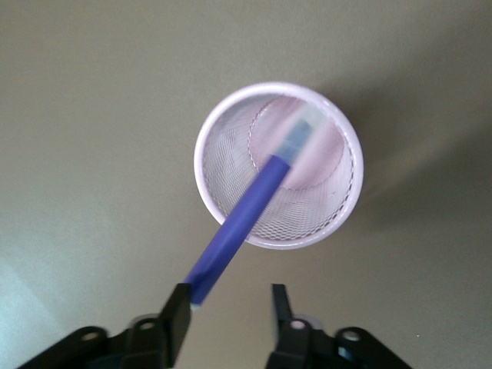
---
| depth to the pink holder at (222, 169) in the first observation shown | 19.9 centimetres |
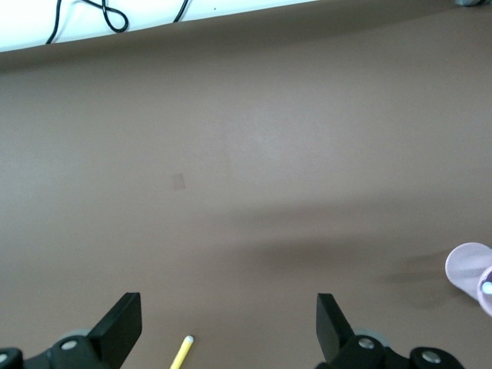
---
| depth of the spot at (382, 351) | 10.0 centimetres |
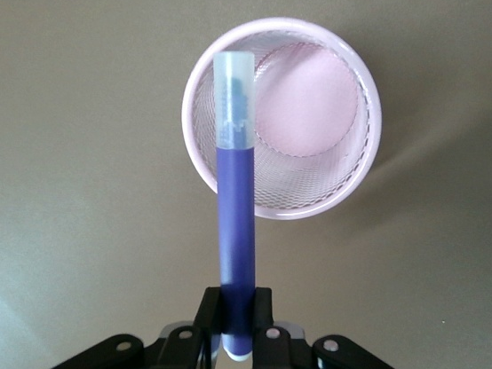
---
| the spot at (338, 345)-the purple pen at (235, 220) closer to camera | the spot at (338, 345) |
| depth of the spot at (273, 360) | 10.0 centimetres |
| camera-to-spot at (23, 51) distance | 28.5 centimetres |
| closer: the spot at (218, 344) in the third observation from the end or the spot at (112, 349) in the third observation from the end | the spot at (112, 349) in the third observation from the end |
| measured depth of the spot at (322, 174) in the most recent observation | 19.9 centimetres |
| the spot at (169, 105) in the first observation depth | 26.4 centimetres |
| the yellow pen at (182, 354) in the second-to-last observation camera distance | 56.7 centimetres |
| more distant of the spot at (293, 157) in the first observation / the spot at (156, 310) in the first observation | the spot at (156, 310) in the first observation |
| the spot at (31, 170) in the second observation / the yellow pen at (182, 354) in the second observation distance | 46.8 centimetres |
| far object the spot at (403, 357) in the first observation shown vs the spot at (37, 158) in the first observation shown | the spot at (37, 158) in the first observation shown |
